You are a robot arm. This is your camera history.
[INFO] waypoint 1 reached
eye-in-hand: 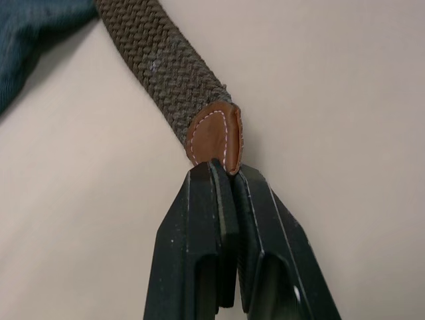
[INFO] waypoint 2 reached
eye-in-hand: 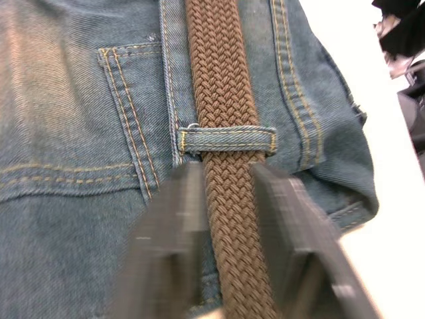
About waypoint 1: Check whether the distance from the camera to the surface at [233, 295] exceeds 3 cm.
yes
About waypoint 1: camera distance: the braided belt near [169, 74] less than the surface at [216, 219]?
no
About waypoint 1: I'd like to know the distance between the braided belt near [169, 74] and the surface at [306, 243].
10.5 cm
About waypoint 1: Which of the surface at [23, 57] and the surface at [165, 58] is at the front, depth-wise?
the surface at [165, 58]
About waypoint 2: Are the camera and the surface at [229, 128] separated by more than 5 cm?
yes
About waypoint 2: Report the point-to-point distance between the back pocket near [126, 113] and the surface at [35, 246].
7.0 cm
